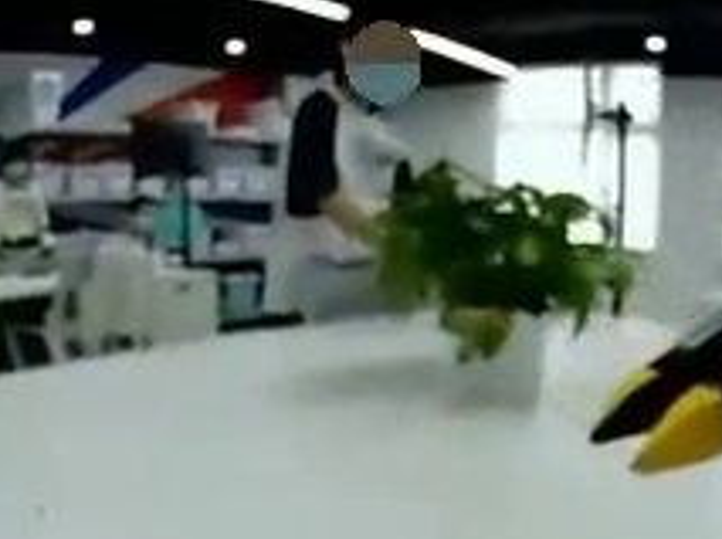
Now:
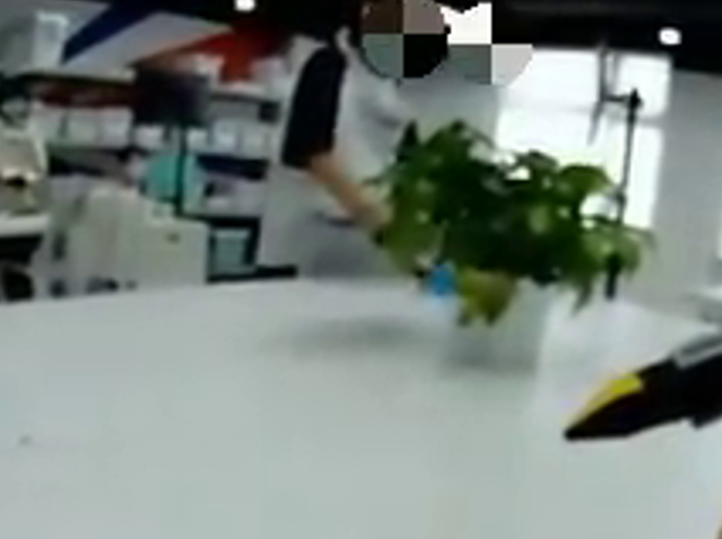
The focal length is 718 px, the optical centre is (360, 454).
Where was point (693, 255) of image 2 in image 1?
[699, 264]
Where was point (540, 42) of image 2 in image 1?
[526, 61]
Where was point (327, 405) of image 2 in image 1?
[331, 453]
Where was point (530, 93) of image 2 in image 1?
[520, 114]
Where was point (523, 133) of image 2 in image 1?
[518, 157]
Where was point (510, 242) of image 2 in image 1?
[500, 276]
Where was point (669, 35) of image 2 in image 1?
[655, 42]
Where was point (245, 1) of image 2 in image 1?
[235, 45]
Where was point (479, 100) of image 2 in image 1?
[472, 125]
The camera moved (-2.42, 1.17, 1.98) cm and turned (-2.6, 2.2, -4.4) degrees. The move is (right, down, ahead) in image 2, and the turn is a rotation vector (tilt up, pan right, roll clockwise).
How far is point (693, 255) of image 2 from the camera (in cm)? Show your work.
Same point in image 1: (699, 264)
Lens distortion: too large to triangulate
Estimated depth ≈ 427.2 cm
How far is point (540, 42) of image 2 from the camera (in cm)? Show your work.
Same point in image 1: (526, 61)
Lens distortion: too large to triangulate
Estimated depth ≈ 465.5 cm
